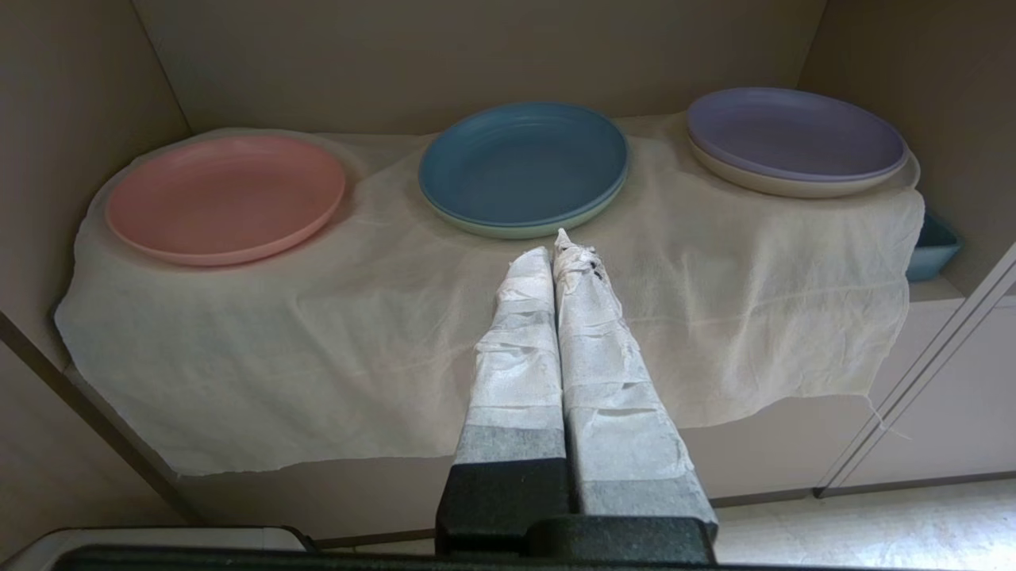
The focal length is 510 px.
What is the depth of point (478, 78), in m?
0.623
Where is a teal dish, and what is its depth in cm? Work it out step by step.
Position in the image: (933, 246)
Endpoints: (927, 280), (946, 222)
Apparent size = sqrt((946 - 927)^2 + (280 - 222)^2) = 61 px
Real size ≈ 5.7 cm
Distance = focal length * real size / apparent size = 510 * 5.7 / 61 = 47.7 cm
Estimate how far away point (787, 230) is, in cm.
43.5
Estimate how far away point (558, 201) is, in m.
0.450
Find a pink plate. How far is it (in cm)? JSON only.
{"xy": [227, 197], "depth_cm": 48.8}
